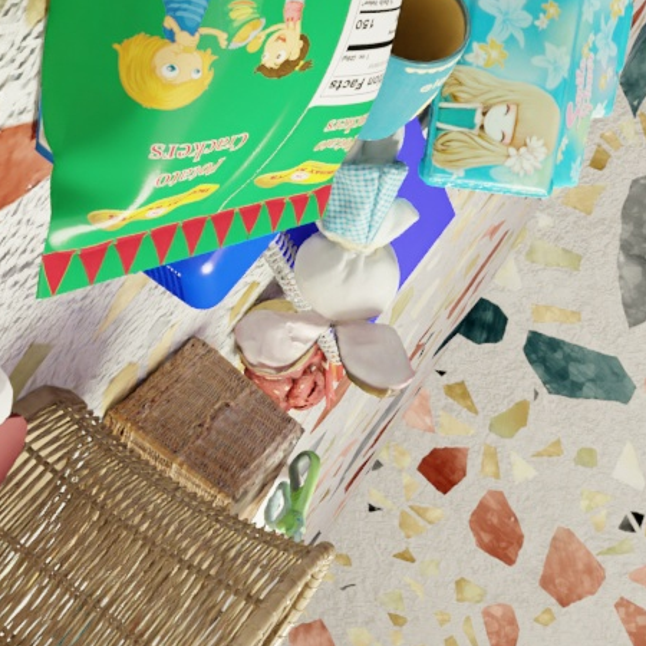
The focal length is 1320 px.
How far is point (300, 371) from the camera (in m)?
1.10
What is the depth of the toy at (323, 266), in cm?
95.0
